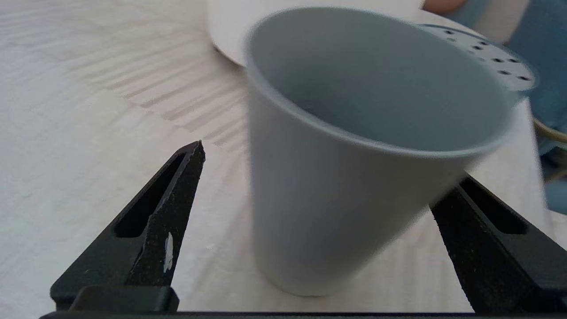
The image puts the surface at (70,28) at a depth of 0.329 m.
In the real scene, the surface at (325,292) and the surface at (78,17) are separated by 0.415 m, point to point.
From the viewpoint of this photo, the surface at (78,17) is 0.349 m away.
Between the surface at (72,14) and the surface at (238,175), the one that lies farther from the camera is the surface at (72,14).
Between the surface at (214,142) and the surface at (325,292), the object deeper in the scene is the surface at (214,142).
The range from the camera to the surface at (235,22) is 0.257 m.
